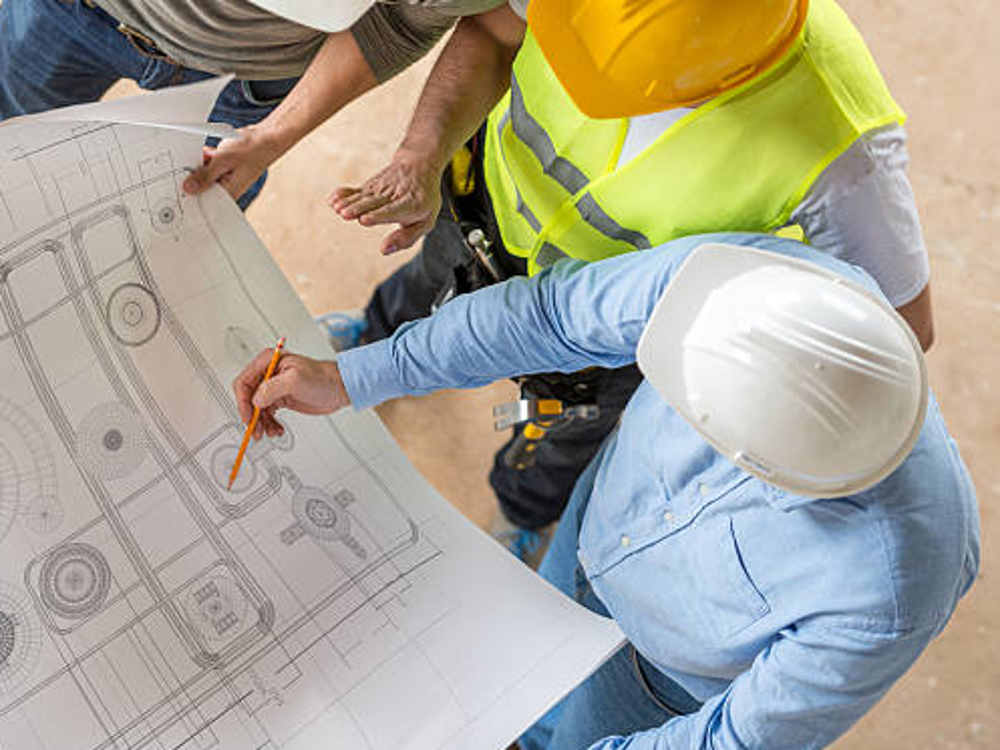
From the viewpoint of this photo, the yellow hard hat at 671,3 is 1.3 meters away.
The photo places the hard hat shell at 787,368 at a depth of 1.2 meters.
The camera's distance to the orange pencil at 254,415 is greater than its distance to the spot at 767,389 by 0.4 meters.
